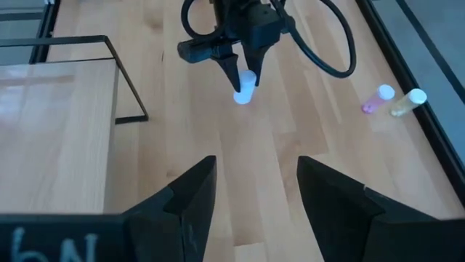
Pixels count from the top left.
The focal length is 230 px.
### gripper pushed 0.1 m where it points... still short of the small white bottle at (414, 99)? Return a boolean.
True

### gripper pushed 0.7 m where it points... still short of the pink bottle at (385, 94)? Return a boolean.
False

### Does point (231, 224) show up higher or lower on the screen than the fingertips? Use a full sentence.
Point (231, 224) is lower in the 2D image.

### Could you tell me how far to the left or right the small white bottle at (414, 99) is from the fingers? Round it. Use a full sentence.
I need to move sideways to line up with the small white bottle at (414, 99), and the move is 12 in right.

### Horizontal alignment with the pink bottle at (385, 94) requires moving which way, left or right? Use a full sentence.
Measured against the claw, the pink bottle at (385, 94) lies right.

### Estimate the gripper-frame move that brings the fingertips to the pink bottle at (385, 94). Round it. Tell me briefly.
Move 10 in right, 1 in down and 12 in forward.

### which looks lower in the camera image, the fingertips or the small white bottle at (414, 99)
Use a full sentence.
In the camera image, the fingertips appear lower than the small white bottle at (414, 99).

